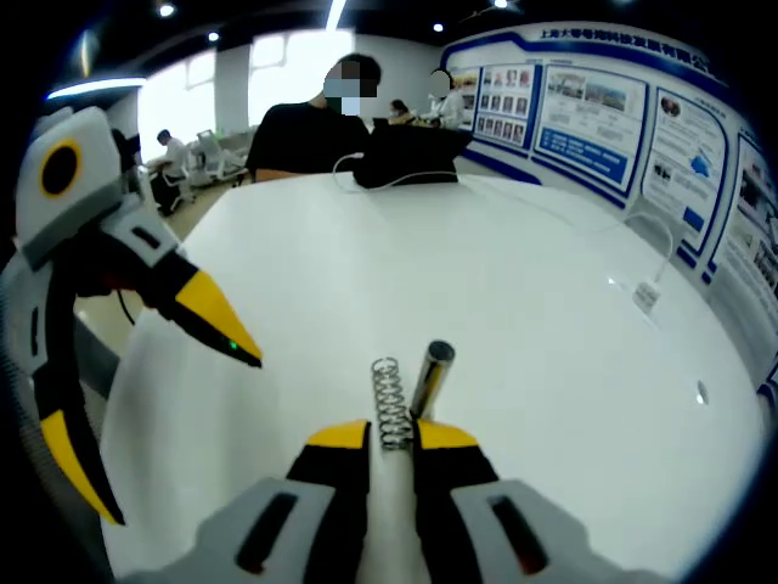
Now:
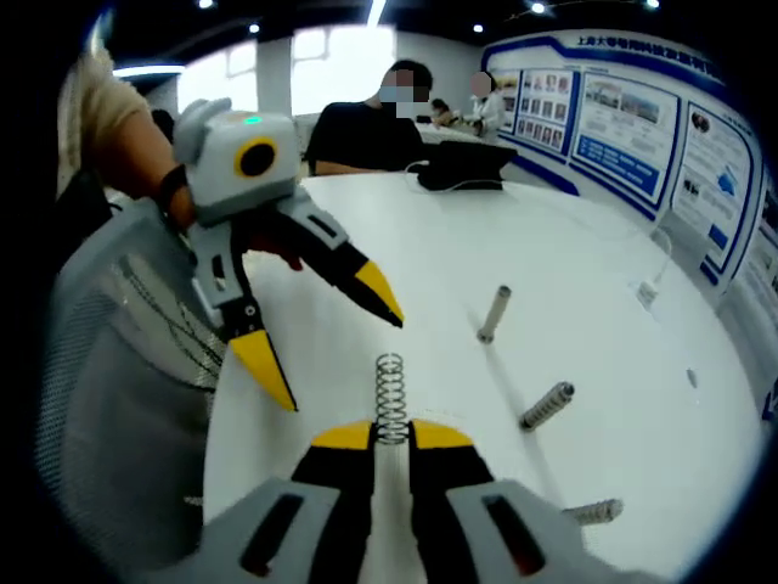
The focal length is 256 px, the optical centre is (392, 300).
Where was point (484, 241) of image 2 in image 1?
[431, 246]
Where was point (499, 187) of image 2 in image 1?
[453, 180]
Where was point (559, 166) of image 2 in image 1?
[521, 160]
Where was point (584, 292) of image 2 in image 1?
[574, 306]
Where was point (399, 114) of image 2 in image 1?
[345, 111]
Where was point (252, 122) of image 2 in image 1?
moved
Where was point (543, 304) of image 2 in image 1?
[521, 336]
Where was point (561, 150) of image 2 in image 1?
[522, 144]
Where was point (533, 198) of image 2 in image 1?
[495, 190]
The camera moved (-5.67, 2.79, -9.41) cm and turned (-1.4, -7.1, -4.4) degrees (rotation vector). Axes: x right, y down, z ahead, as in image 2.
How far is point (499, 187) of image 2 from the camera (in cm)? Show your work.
In image 1: (453, 180)
Lens distortion: too large to triangulate
Depth ~ 57.9 cm
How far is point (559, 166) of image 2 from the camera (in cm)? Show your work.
In image 1: (521, 160)
Lens distortion: too large to triangulate
Depth ~ 211.6 cm
